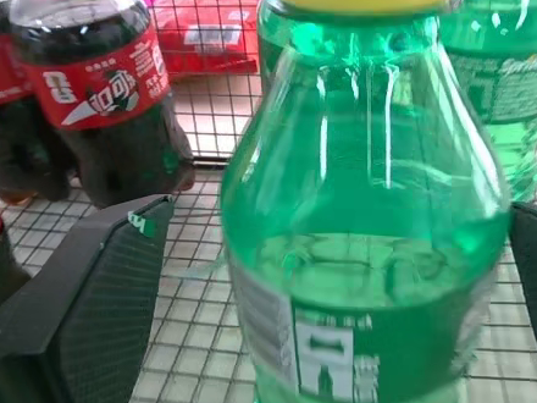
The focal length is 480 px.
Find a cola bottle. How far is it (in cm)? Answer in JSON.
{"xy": [84, 39], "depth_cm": 20.2}
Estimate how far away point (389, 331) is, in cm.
8.8
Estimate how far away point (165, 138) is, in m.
0.249
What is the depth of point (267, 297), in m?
0.092
